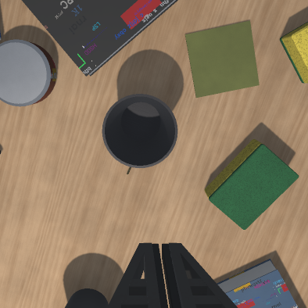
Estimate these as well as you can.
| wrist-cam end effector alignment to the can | Left: 15.0 centimetres, then up: 5.3 centimetres |
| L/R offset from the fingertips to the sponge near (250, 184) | Right: 14.5 centimetres |
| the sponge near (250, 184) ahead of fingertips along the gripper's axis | 28.6 centimetres |
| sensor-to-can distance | 39.8 centimetres |
